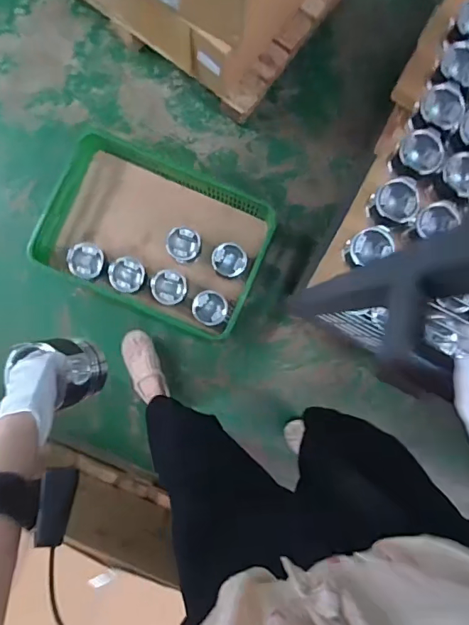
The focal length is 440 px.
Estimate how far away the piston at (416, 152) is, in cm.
102.2
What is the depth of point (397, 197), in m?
0.98
